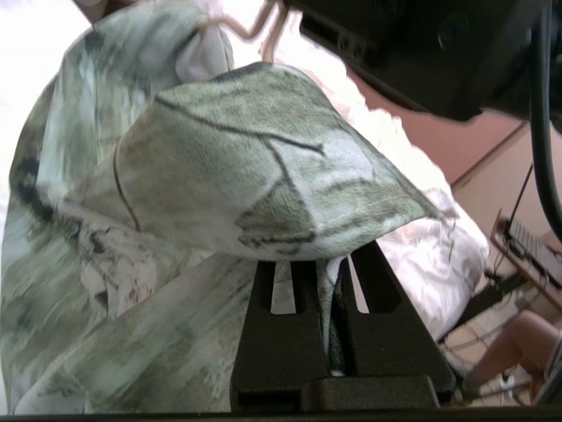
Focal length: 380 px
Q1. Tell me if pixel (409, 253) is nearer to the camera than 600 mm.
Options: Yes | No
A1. No

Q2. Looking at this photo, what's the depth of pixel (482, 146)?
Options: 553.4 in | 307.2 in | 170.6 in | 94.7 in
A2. 94.7 in

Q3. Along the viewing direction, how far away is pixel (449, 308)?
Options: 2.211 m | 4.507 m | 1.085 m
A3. 1.085 m

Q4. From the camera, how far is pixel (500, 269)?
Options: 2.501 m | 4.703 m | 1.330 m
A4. 1.330 m

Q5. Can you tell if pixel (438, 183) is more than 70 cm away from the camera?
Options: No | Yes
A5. Yes

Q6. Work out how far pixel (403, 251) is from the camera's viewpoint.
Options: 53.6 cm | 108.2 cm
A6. 108.2 cm

